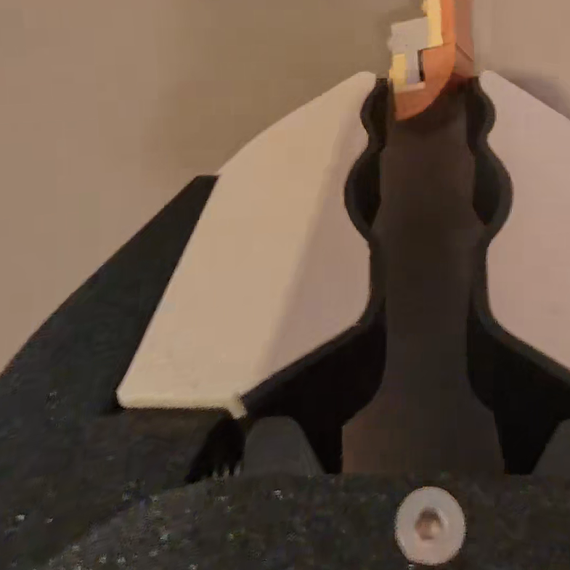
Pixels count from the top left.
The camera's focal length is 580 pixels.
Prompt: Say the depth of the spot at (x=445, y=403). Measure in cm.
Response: Roughly 15.0 cm.

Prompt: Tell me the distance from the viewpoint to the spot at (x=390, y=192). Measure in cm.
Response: Roughly 15.0 cm.

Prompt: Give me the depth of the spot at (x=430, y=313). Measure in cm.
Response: Roughly 14.9 cm.

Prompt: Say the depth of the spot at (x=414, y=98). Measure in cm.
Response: Roughly 12.8 cm.

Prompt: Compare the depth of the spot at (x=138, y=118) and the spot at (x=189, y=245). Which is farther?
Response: The spot at (x=138, y=118).

